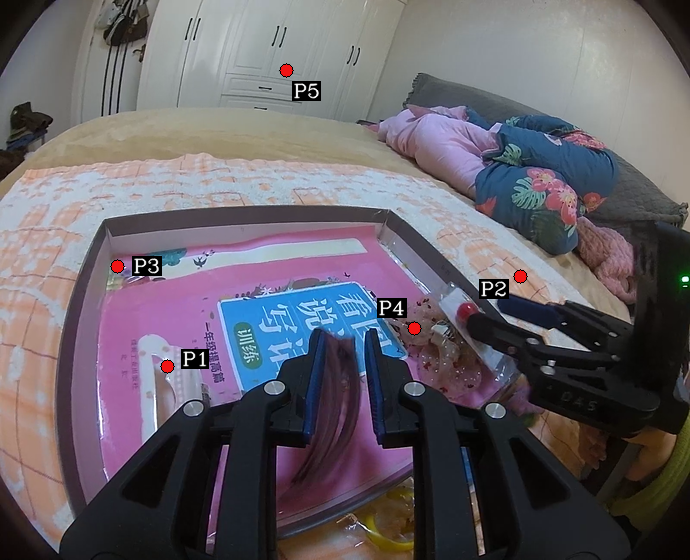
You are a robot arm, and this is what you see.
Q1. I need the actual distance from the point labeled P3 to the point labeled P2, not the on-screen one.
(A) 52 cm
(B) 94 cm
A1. A

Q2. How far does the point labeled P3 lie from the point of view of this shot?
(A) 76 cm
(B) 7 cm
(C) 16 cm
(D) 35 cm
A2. C

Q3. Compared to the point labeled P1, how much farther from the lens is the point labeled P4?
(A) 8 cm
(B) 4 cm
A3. A

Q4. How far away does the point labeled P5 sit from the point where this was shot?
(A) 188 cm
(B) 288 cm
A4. A

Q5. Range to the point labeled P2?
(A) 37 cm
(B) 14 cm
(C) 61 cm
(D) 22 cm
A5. A

